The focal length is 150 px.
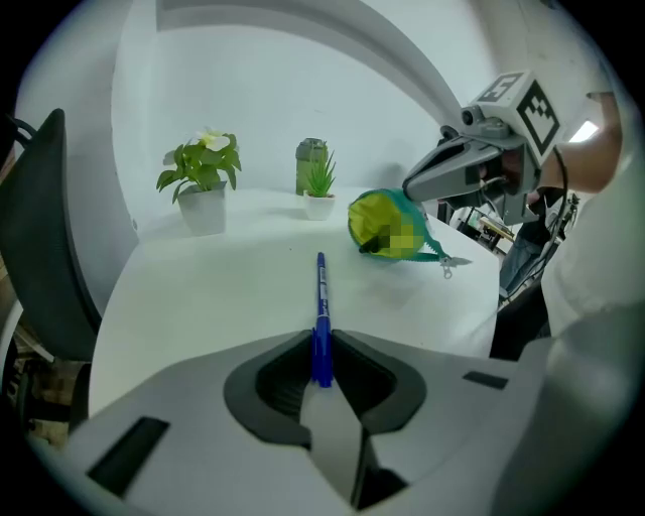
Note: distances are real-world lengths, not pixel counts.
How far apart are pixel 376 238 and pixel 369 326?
0.340 feet

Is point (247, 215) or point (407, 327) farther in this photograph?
point (247, 215)

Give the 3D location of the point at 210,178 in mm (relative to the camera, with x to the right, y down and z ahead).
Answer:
(-132, -92, 144)

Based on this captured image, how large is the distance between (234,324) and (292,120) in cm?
62.6

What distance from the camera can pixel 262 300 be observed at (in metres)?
0.13

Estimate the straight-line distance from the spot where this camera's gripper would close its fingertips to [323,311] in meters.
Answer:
0.01

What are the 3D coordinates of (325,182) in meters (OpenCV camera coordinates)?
(0.005, -0.127, 0.247)

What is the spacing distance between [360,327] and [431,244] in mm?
119

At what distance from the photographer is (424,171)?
0.422 ft

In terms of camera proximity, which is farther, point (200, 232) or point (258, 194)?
point (258, 194)

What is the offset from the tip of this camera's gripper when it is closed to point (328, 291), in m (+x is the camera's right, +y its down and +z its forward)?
(-0.002, -0.018, 0.039)

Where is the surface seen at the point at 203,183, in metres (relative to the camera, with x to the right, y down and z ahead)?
(-0.139, -0.085, 0.141)

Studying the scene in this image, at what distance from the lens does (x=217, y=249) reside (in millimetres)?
176

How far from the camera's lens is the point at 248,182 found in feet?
1.59

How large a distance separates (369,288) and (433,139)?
135.4cm

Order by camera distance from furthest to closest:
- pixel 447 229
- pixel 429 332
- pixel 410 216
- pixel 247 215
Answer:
pixel 447 229, pixel 247 215, pixel 410 216, pixel 429 332

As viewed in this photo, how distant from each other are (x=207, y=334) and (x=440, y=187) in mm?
240

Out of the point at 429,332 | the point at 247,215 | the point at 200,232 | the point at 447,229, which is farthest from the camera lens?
the point at 447,229

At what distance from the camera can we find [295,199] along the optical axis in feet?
1.26

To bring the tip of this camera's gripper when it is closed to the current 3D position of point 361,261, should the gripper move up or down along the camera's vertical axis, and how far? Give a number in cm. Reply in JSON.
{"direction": "up", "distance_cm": 4.7}

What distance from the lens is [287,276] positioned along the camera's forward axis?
15.8cm

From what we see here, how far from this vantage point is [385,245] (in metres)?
0.17

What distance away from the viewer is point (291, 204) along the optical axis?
34.6 cm

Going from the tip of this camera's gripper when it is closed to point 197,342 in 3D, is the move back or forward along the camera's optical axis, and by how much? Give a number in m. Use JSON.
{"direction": "back", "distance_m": 0.023}

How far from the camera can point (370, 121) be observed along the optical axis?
552mm

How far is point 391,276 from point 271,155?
1.808 feet

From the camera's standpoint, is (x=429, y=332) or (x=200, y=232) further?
(x=200, y=232)
